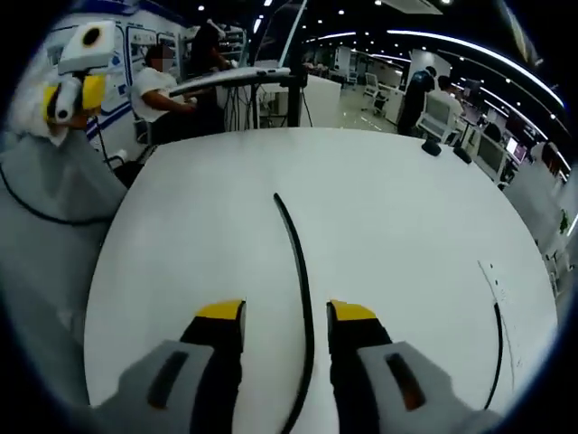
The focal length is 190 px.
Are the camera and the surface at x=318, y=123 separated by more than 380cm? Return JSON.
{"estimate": false}
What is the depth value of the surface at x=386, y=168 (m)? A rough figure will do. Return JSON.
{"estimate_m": 0.34}
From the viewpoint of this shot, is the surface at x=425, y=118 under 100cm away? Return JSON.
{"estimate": false}
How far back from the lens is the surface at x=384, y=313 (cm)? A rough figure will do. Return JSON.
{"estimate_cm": 16}
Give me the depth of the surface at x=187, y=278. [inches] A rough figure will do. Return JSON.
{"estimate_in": 7}
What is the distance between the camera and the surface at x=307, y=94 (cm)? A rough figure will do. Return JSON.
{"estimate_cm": 149}
